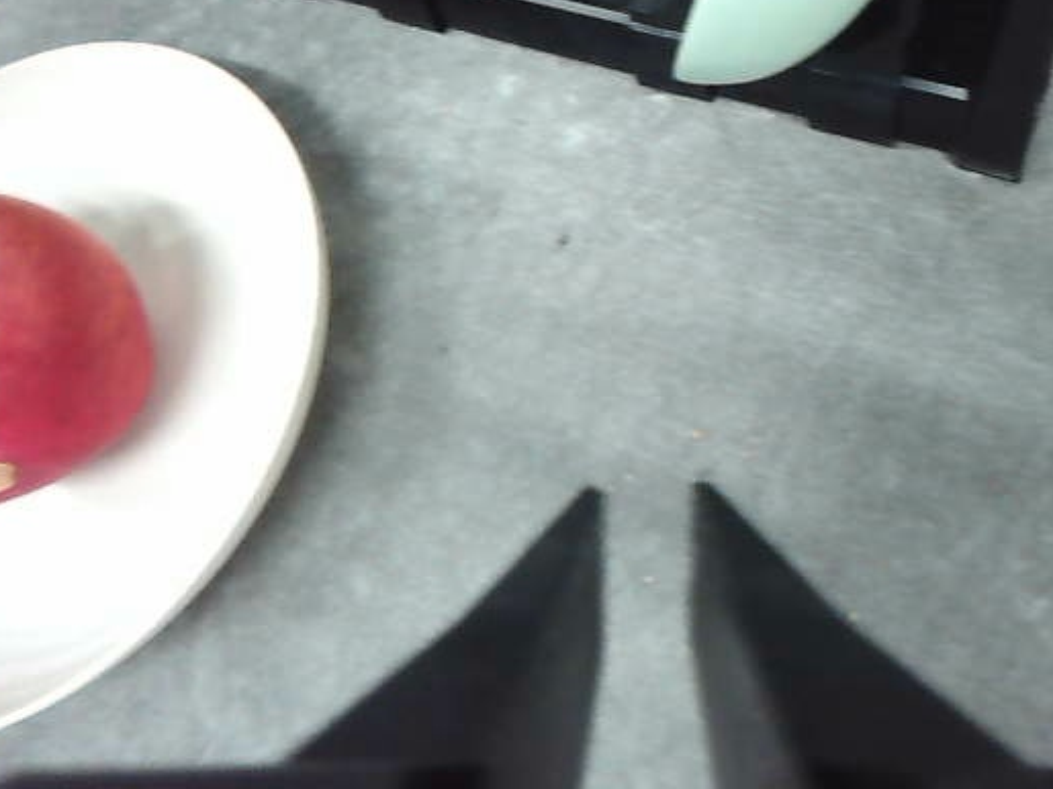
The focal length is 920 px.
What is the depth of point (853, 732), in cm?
7.0
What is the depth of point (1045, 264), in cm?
22.4
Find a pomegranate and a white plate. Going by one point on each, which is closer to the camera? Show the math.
Pomegranate: pixel (62, 338), depth: about 22.7 cm
White plate: pixel (140, 140), depth: about 30.9 cm
Compare the depths: 22.7 < 30.9
Closer: pomegranate
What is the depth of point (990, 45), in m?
0.20
